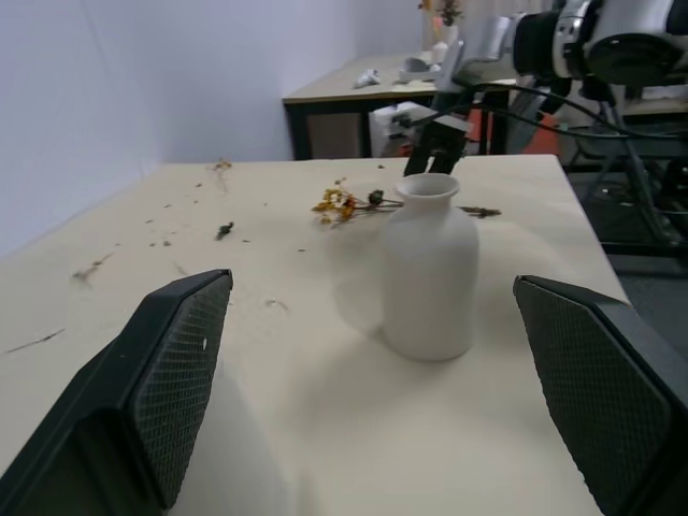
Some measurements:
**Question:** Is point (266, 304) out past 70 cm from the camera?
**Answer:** no

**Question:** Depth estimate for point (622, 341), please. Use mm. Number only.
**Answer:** 67

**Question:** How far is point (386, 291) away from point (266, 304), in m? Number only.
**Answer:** 0.146

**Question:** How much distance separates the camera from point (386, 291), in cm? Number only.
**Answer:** 32.4

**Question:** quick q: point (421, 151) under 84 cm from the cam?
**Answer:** yes

